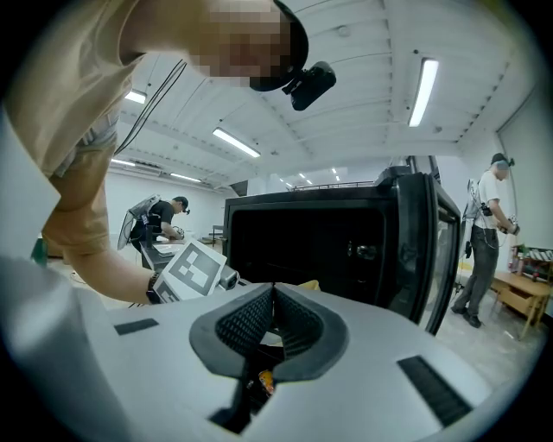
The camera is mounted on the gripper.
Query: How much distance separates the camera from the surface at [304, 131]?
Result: 3081 mm.
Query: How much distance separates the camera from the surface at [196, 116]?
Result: 2169 mm.
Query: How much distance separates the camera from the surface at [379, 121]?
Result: 2170 mm.
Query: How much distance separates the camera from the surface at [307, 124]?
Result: 2762 mm.
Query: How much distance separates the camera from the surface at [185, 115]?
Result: 2045 mm.
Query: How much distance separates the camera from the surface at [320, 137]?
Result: 3131 mm.
